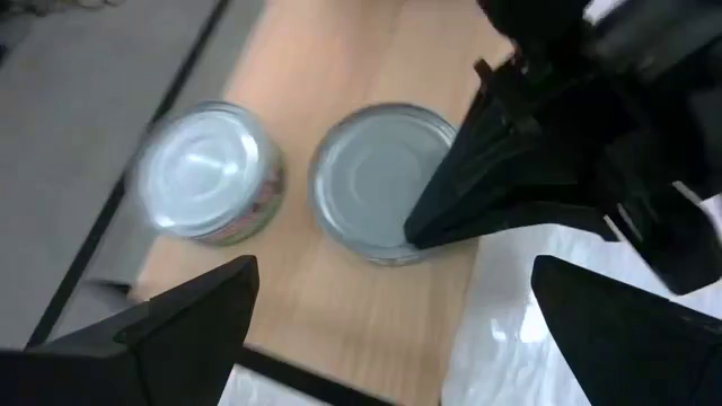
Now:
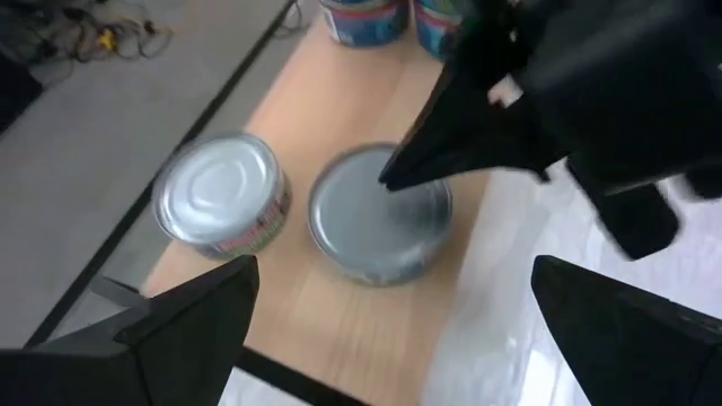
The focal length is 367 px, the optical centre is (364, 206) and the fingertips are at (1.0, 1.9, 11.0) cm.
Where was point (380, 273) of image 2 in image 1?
[394, 255]
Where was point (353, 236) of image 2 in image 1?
[362, 215]
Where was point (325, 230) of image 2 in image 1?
[329, 206]
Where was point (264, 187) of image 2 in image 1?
[255, 167]
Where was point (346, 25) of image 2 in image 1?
out of view
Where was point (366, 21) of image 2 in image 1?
out of view
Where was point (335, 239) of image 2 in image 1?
[342, 216]
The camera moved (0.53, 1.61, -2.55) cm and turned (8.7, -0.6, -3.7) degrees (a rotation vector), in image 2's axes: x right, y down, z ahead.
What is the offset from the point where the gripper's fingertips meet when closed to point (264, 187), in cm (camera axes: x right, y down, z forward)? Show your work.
Same point in image 1: (255, 167)
Lens distortion: small
Without the rotation = (255, 167) rotated by (-8.7, 0.6, 3.7) degrees = (261, 216)
Parallax in y = 216 - 187 = 29 px
Pixels from centre = 216 - 206 = 10 px
Depth = (focal length * move down - pixels from centre * move ahead) / parallax = (367 * 1.61 - 10 * (-2.55)) / 29 = (590.87 - (-25.5)) / 29 = 616.37 / 29 = 21.3 cm
Right of the camera = (x - centre x) * depth / focal length = (264 - 364) * 21.3 / 367 = -5.8 cm
Down from the camera = (y - centre y) * depth / focal length = (187 - 206) * 21.3 / 367 = -1.1 cm
From the fingertips = (right, down, depth) - fingertips = (-5.8, -1.1, 21.3) - (1.0, 1.9, 11.0) = (-6.8, -3.0, 10.3) cm
Between the fingers? no
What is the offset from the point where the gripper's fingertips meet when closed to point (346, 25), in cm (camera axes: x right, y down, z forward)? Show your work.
Same point in image 1: out of view, so can't triangulate
Depth ~ 29.8 cm
Right of the camera ~ -1.4 cm
Down from the camera ~ -14.9 cm
From the fingertips = (right, down, depth) - fingertips = (-1.4, -14.9, 29.8) - (1.0, 1.9, 11.0) = (-2.4, -16.8, 18.8) cm
Between the fingers? no
